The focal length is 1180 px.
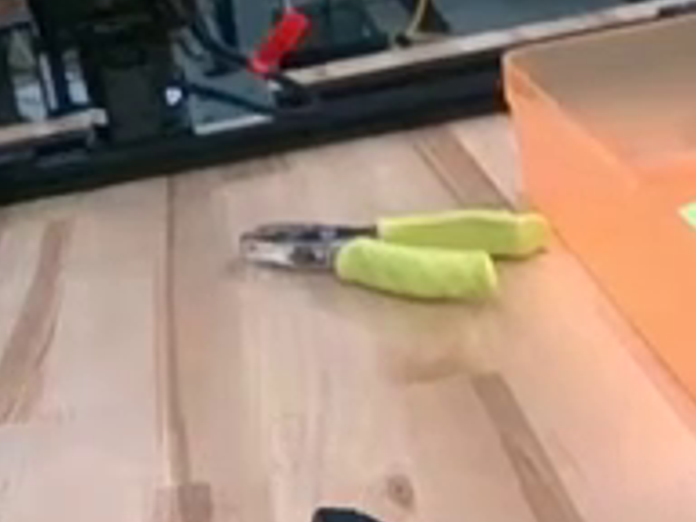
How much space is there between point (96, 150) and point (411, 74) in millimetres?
205

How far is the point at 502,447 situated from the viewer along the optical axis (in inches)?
16.30

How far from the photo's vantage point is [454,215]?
0.568m

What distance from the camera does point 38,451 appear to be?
0.439 metres

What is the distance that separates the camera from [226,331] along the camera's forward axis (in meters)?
0.520

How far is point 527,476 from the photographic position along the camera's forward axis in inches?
15.62

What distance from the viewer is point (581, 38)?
2.006 feet

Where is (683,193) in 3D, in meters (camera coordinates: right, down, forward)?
(0.147, -0.028, 0.605)

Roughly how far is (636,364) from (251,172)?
312mm

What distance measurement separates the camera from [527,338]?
1.587ft

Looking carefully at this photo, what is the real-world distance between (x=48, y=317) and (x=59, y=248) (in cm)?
8.8

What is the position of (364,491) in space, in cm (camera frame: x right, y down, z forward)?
(0.4, 7.6, 39.7)

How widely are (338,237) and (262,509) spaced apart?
210mm

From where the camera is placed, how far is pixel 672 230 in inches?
16.45

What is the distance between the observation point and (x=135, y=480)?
0.416 metres

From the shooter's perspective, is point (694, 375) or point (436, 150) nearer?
point (694, 375)

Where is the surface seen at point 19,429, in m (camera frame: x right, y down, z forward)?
(-0.130, 0.067, 0.458)

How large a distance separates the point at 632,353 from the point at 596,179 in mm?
71
